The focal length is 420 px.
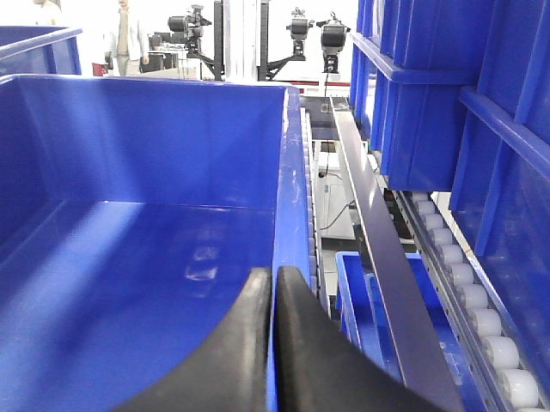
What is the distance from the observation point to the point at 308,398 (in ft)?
0.200

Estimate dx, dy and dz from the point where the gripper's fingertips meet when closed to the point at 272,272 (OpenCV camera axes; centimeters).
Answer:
(-0.1, 0.3, 5.5)

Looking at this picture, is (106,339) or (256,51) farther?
(256,51)

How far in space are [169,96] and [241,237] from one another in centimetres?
19.2

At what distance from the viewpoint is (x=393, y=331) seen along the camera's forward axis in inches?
13.78

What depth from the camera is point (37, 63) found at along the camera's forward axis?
0.773 metres

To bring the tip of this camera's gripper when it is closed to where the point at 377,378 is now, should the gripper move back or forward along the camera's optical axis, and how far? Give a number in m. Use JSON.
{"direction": "back", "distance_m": 0.053}

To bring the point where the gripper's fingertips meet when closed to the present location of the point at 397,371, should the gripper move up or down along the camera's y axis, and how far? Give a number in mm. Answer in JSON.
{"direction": "down", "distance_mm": 110}

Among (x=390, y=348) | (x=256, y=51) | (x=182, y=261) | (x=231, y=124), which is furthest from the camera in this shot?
(x=256, y=51)

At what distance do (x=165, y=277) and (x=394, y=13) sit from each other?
504 millimetres

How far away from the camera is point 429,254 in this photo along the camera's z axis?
0.545m

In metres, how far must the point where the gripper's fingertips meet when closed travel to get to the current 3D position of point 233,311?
0.031

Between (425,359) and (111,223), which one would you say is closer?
(425,359)

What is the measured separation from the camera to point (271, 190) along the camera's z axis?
0.569 metres

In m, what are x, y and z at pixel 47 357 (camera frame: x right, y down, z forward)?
(-0.188, 0.138, 0.357)

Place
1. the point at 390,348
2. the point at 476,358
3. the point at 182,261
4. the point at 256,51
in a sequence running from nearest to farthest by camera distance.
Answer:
the point at 390,348 → the point at 476,358 → the point at 182,261 → the point at 256,51

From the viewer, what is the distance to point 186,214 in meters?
0.565

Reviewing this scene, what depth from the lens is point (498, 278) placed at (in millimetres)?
451

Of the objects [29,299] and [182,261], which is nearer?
[29,299]

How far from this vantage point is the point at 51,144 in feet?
1.809

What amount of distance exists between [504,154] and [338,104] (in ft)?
1.981

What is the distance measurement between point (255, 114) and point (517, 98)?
28.2cm

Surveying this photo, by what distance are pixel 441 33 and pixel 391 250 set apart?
0.283m

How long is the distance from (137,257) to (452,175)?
436 mm

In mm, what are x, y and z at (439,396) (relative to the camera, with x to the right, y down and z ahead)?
(113, 140, 295)

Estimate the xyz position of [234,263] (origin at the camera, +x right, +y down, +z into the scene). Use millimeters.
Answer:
(-45, 79, 475)

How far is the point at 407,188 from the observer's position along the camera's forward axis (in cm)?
62.4
